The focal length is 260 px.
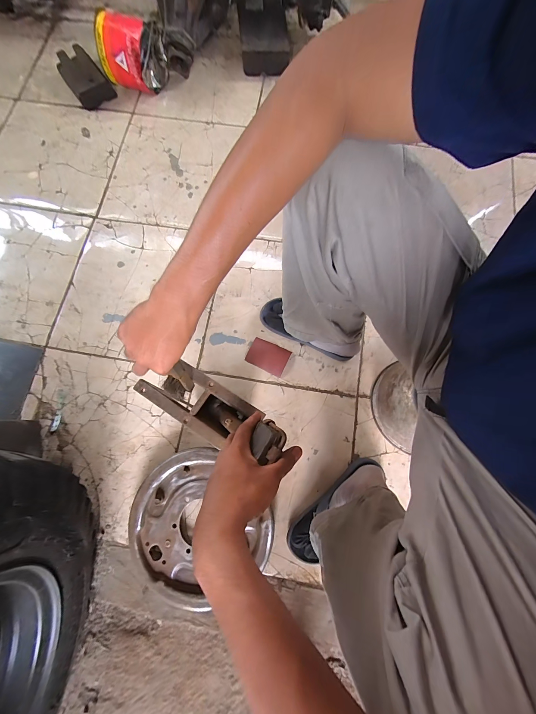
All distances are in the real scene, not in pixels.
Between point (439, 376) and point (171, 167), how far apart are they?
90.6cm

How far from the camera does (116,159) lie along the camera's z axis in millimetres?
799

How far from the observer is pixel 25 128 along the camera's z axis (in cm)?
81.1

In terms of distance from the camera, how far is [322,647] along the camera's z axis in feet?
1.75

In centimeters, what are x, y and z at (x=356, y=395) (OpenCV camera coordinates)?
(21.7, 9.6, 64.7)

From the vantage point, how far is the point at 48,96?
2.718ft

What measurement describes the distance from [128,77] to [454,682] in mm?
1322

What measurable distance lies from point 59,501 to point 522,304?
2.032 ft

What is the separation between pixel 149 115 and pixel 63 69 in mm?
287

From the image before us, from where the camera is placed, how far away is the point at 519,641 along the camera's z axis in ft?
0.59

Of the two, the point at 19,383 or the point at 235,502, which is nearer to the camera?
the point at 235,502

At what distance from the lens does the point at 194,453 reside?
57.6 centimetres

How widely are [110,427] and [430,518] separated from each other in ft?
2.17

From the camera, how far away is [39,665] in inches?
16.90

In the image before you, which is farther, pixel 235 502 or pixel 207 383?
pixel 207 383

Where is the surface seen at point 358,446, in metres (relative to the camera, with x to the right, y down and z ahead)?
(0.213, 0.211, 0.621)

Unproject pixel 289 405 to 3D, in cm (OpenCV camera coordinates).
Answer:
(5.3, 12.0, 64.4)

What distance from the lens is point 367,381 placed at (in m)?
0.66

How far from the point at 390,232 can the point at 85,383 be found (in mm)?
734

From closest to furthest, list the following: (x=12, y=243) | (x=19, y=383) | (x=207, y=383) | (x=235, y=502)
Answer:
(x=235, y=502) → (x=207, y=383) → (x=19, y=383) → (x=12, y=243)

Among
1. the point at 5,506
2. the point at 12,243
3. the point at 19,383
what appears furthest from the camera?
the point at 12,243

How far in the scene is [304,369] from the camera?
66.7 centimetres
